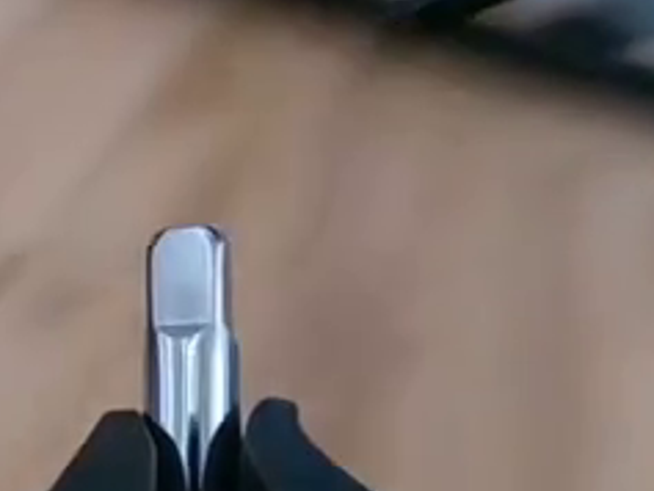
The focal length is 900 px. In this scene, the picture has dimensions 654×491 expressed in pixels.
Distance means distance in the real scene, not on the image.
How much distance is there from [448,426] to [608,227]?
0.642 feet

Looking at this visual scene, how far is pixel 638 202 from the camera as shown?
0.550 metres

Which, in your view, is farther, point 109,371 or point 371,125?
point 371,125

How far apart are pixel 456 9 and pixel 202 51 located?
17.9cm

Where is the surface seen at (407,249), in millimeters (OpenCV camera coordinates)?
(37, 3, 457)

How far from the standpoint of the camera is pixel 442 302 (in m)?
0.433

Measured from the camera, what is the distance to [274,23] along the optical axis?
24.32 inches

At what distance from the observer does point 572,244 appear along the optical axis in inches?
19.66

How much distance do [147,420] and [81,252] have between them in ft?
0.993

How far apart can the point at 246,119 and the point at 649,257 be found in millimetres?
222

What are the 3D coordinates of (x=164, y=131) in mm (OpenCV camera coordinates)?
(-88, -62, 483)

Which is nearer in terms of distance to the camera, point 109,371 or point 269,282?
point 109,371

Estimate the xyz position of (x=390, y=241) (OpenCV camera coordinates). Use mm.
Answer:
(29, -1, 459)

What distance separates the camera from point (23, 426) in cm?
30.8

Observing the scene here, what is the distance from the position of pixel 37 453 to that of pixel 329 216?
0.689ft

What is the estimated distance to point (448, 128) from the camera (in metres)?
0.563

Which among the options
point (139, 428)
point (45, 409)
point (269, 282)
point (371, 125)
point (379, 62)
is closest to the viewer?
point (139, 428)

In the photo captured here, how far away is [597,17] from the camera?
2.342 feet

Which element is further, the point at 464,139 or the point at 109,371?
the point at 464,139

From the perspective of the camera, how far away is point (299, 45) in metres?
0.601

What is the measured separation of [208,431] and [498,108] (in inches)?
20.51

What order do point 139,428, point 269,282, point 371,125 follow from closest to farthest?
point 139,428, point 269,282, point 371,125

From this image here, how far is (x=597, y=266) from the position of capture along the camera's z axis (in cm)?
48.9
